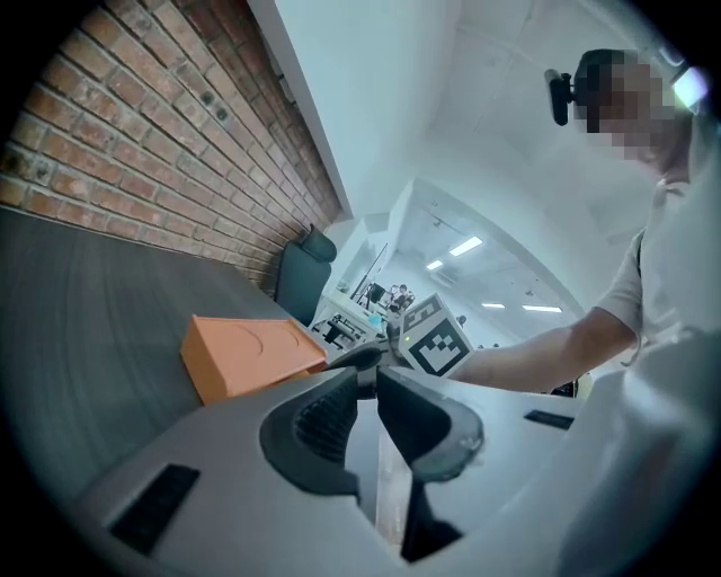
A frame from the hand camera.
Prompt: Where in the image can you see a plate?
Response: Not in frame.

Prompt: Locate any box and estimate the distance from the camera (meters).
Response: [241, 353], 0.21 metres

